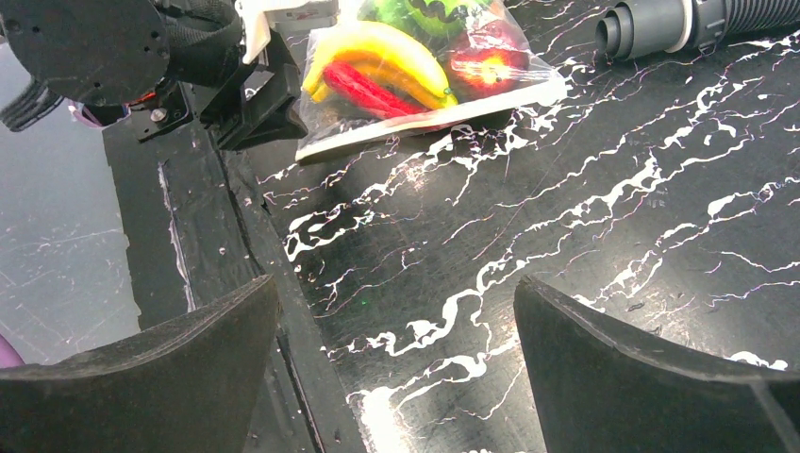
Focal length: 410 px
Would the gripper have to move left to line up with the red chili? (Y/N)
Y

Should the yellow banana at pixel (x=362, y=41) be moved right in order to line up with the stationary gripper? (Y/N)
Y

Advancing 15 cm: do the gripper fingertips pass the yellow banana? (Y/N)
N

